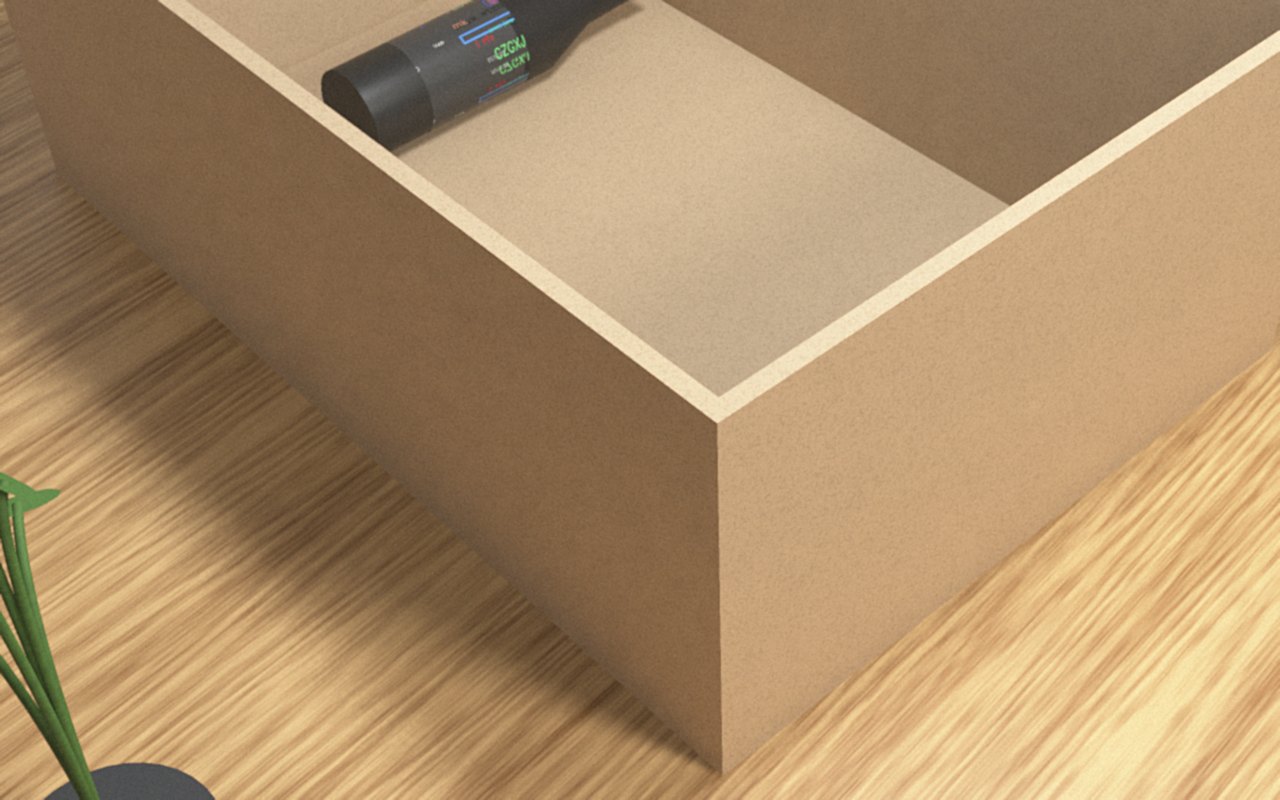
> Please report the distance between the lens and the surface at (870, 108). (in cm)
117.0
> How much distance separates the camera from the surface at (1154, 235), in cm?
85.4
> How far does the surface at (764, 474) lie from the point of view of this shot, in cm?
73.2
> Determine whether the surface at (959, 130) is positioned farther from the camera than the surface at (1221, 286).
Yes.
